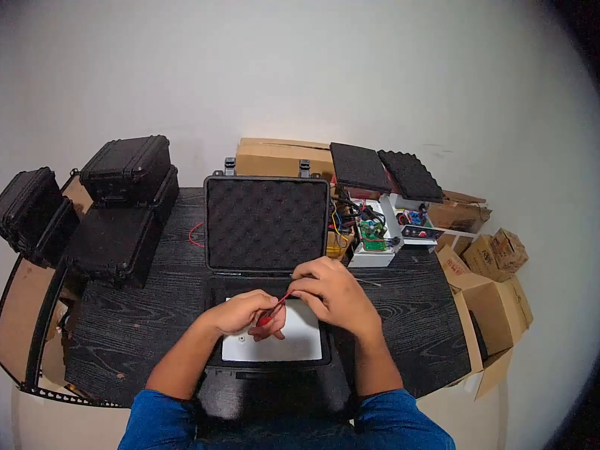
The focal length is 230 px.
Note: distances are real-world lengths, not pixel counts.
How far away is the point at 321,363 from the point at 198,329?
0.271 metres

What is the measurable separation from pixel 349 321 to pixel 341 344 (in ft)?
0.489

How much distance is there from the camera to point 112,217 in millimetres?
508

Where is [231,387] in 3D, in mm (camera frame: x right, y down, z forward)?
(-135, 352, 388)

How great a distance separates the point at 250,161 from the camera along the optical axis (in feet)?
3.321

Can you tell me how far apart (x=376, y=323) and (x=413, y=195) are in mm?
503

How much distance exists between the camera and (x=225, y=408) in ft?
1.236

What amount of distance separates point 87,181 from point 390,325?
0.976 meters

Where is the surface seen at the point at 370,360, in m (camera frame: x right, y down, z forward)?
(0.131, 0.235, 0.339)

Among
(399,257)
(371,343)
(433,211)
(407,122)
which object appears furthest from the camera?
(407,122)

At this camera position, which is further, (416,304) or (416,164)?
(416,164)

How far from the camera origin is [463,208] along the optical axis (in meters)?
1.475

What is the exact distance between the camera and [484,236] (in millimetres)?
1528

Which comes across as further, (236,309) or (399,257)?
(399,257)

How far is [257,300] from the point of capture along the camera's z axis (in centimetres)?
30.8

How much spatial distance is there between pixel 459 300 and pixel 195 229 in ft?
3.113

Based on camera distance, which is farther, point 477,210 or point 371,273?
point 477,210

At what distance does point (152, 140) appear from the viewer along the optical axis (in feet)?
1.884

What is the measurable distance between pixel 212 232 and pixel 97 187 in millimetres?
417

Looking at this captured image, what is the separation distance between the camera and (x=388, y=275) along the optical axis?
67.5cm

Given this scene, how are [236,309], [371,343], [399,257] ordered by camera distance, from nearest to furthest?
[236,309] → [371,343] → [399,257]

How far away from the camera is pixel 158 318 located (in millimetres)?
463

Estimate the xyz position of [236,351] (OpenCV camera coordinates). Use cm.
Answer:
(-12.2, 25.8, 40.4)
